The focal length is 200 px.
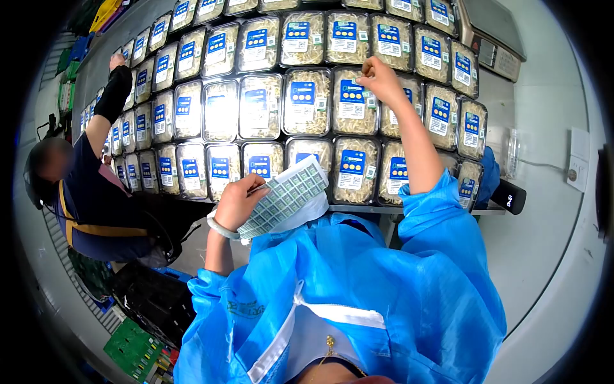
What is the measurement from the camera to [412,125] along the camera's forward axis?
30.8 cm

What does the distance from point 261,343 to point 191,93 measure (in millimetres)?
616

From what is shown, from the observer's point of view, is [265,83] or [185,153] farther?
[185,153]

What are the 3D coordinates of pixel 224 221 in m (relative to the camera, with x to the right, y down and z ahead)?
(-0.154, 0.049, 0.324)

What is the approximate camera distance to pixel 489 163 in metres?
0.43

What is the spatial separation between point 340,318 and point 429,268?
0.355 feet

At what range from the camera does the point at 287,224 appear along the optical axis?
1.582 ft

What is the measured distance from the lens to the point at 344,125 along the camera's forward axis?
46.5cm

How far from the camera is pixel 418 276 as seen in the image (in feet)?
0.59

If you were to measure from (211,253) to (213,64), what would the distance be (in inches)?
20.00

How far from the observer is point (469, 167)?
44.8 centimetres

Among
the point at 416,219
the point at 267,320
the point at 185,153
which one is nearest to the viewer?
the point at 267,320

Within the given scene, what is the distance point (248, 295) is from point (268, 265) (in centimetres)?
5.7

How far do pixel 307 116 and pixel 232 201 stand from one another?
274mm

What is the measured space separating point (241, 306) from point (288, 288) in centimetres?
8.9

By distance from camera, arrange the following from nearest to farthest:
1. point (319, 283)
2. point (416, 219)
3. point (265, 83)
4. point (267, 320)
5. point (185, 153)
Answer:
point (267, 320) < point (319, 283) < point (416, 219) < point (265, 83) < point (185, 153)

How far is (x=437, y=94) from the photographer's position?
1.307 ft

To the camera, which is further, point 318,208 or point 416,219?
point 318,208

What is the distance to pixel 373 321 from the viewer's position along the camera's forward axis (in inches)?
5.41

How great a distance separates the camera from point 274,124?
0.47 metres

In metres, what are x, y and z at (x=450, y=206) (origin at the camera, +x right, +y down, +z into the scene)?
(0.249, 0.023, 0.286)

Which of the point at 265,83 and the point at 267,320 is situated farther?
the point at 265,83

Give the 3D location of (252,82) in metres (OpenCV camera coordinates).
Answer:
(-0.152, -0.290, 0.440)
